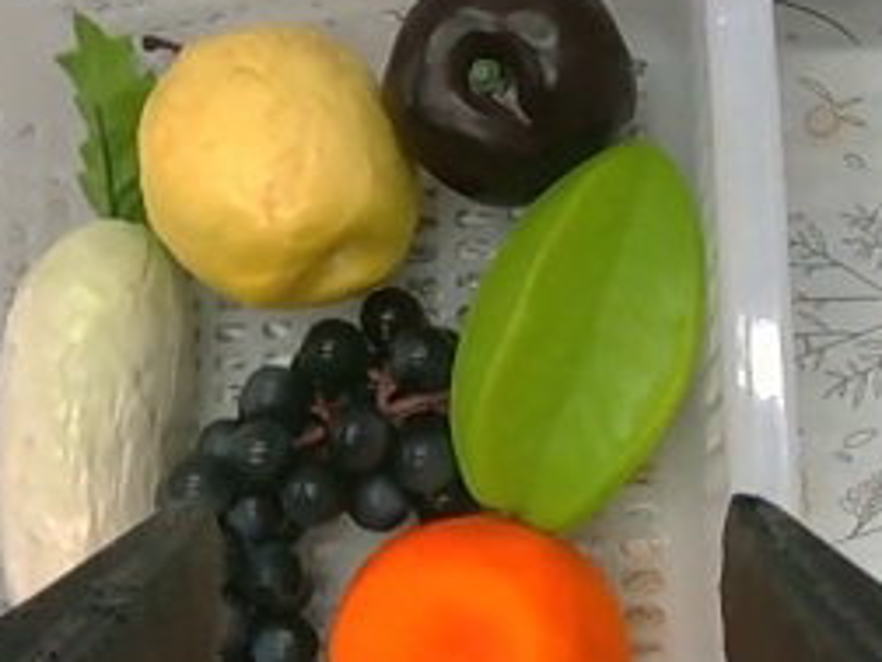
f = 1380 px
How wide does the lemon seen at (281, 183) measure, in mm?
66 mm or so.
